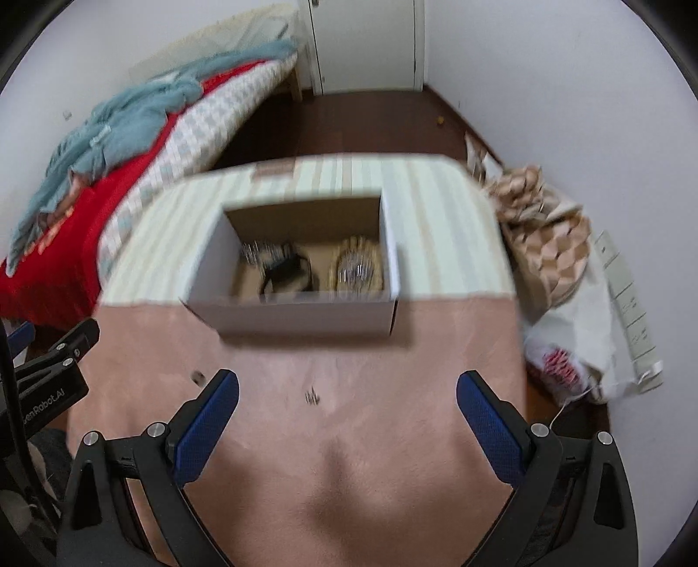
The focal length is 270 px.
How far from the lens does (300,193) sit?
370 millimetres

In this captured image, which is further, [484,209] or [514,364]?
[484,209]

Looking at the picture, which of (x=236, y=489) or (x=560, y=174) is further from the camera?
(x=560, y=174)

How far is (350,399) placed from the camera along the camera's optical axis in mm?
224

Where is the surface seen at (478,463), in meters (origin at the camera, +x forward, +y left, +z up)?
(0.182, -0.115, -0.146)

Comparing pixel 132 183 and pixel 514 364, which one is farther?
pixel 132 183

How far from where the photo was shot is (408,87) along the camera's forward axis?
178.3 centimetres

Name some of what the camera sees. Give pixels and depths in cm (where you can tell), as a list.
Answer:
- black bracelet (285,272)
- pink cloth (349,435): 20.8 cm
- small earring (313,396): 22.8 cm
- small dark ring (199,376)
- wooden bead bracelet (359,268)
- white cardboard box (305,312): 21.4 cm

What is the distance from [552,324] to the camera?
532 millimetres

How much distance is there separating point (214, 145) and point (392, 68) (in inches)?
77.24

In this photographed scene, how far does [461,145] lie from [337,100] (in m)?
1.101

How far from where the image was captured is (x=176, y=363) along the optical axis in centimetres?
25.1

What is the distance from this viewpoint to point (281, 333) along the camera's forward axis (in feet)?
0.839

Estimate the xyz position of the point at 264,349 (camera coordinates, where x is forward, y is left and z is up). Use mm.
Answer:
(254, 82, -52)

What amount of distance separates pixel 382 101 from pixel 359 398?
6.976ft

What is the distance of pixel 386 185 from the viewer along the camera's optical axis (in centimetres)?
36.3

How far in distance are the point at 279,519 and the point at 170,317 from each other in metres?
0.258

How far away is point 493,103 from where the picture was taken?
910 millimetres
